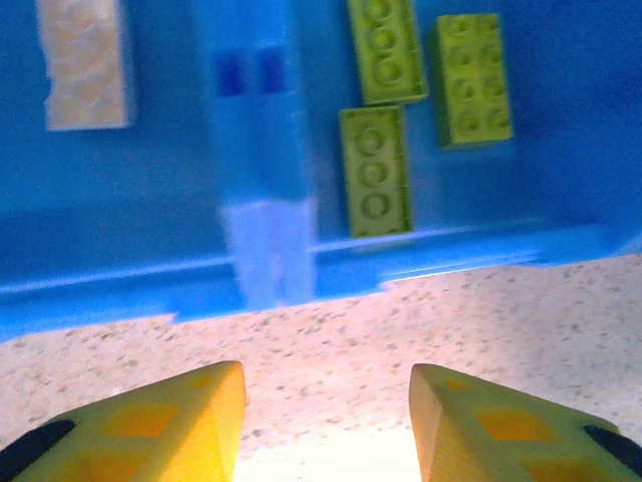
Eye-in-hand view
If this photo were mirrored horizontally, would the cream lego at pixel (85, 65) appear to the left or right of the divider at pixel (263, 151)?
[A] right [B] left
A
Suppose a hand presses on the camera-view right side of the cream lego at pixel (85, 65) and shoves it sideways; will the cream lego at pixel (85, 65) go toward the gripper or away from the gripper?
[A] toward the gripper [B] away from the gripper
B
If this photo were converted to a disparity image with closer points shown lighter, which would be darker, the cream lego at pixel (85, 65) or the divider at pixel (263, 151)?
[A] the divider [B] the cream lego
B
